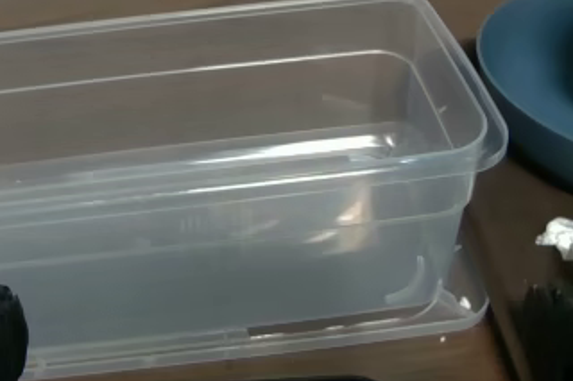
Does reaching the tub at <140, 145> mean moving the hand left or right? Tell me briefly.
My answer: left.
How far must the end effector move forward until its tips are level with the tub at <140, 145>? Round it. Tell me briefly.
0.25 meters or so.
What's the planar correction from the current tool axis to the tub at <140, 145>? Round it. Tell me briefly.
You'd move 0.08 meters left and 0.11 meters down.
